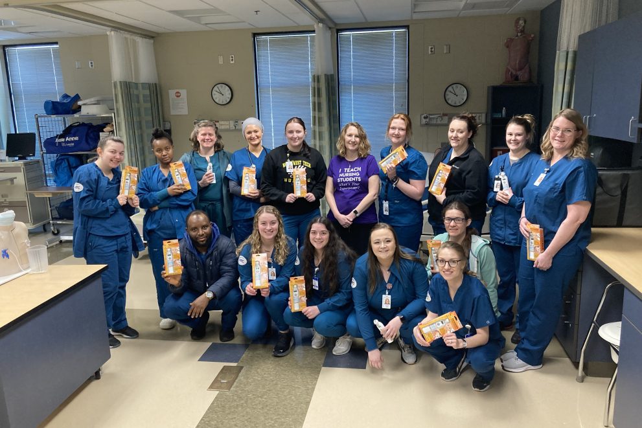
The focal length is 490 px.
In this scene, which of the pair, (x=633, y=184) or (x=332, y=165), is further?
(x=332, y=165)

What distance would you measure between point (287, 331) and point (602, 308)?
1.87 m

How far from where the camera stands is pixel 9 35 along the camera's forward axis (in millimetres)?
6793

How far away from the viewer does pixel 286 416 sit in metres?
2.52

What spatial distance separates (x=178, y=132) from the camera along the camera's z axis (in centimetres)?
734

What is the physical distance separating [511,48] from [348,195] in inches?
148

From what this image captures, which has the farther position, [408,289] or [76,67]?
[76,67]

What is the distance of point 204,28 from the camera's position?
22.1ft

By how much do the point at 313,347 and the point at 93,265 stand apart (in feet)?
4.78

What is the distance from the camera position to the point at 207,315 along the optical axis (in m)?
3.47

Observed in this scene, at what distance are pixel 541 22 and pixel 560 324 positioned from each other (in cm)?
436

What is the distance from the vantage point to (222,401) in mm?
2668

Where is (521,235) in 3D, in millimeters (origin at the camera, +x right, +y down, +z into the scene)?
(1233, 132, 3031)

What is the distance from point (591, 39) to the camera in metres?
3.71

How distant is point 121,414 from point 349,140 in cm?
217

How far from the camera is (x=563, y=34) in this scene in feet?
13.6

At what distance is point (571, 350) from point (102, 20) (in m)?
5.73

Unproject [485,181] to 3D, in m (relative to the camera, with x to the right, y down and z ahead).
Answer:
(1.05, -0.21, 3.14)

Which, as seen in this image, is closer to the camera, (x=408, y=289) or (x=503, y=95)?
(x=408, y=289)

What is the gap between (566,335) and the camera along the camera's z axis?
9.76 feet

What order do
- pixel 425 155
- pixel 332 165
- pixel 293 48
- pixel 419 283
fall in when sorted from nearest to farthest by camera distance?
pixel 419 283 < pixel 332 165 < pixel 425 155 < pixel 293 48

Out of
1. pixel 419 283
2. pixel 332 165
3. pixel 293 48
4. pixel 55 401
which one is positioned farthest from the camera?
pixel 293 48

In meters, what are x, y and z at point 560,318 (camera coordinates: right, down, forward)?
(1.49, 0.65, 3.05)
